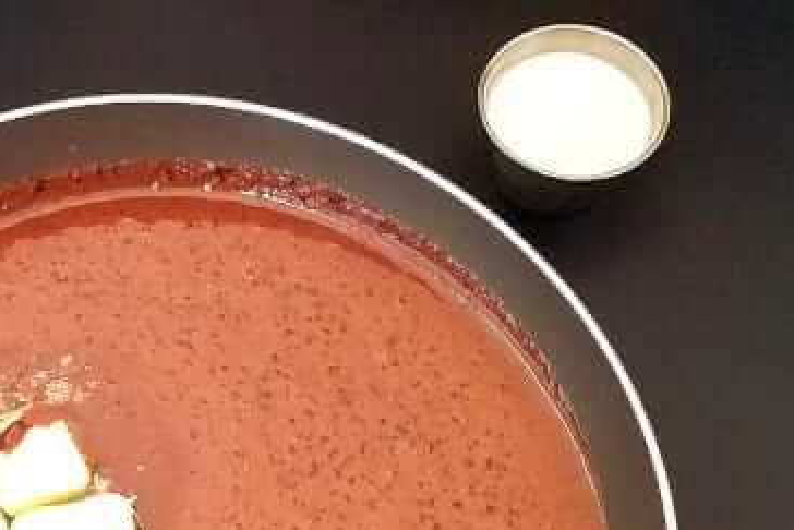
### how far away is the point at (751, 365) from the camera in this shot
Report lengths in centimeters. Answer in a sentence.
The camera is separated from the point at (751, 365) by 78.0 centimeters.

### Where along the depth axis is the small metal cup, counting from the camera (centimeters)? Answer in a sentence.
The small metal cup has a depth from the camera of 80.4 centimeters.

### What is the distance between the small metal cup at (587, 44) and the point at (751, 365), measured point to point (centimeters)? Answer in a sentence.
The vector from the small metal cup at (587, 44) to the point at (751, 365) has a length of 10.9 centimeters.

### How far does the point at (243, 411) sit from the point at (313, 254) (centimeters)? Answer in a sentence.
Measured in 3D, the distance from the point at (313, 254) to the point at (243, 411) is 5.6 centimeters.

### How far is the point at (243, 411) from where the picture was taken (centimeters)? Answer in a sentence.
Measured from the camera, the point at (243, 411) is 73.3 centimeters away.

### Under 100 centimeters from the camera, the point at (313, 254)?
yep

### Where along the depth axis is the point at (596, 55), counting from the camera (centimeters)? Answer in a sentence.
The z-distance from the camera to the point at (596, 55) is 80.5 centimeters.

